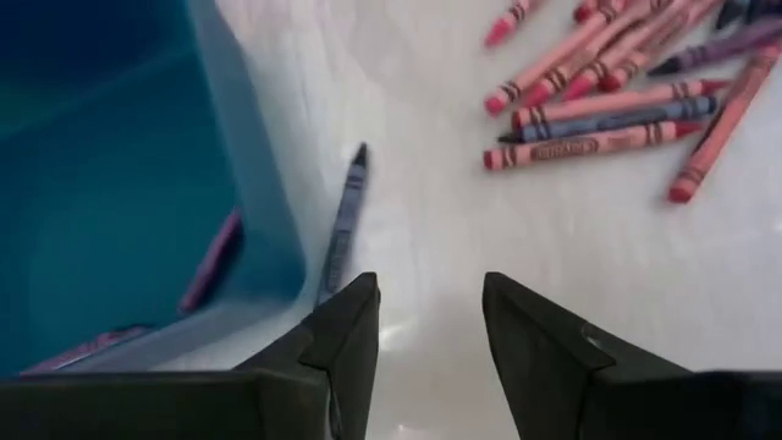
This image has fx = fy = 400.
In 3D, how far are the fingertips from the blue-grey crayon at column 693, row 108 in inches? Roughly is fine.
~6 in

